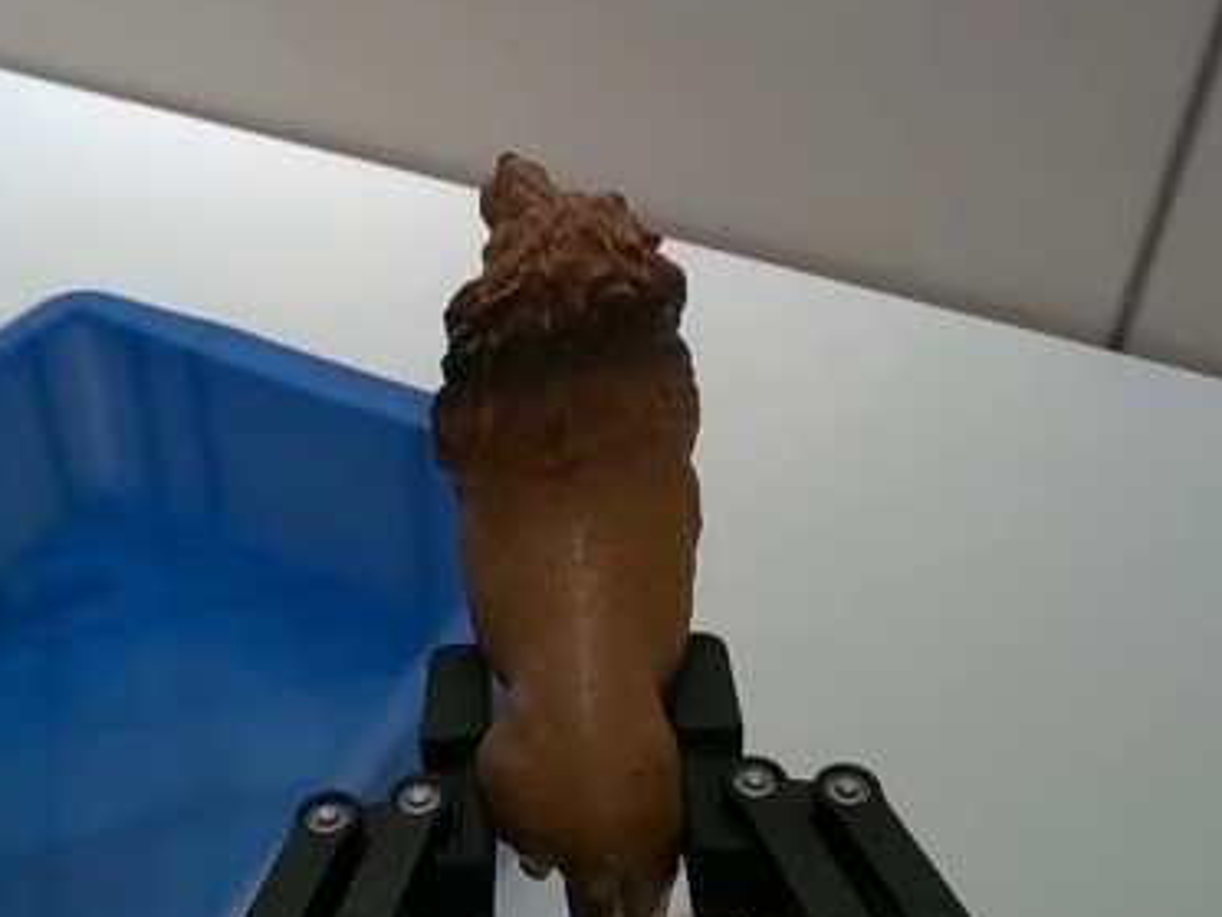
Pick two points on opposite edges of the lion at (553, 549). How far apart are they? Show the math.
True size ≈ 2.9 cm
Edge pixels: (464, 552), (697, 546)
Size in the image = √((697 − 464)² + (552 − 546)²) = 233 px
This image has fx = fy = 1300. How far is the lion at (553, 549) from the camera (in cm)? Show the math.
Depth = focal length × true size ÷ size in the image = 1300 × 2.9 ÷ 233 = 16.2 cm
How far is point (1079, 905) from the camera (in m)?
0.308
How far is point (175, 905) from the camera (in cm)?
29.9
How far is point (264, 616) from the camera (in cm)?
37.4
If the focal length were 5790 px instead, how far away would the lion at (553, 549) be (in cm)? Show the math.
Depth = focal length × true size ÷ size in the image = 5790 × 2.9 ÷ 233 = 72.1 cm
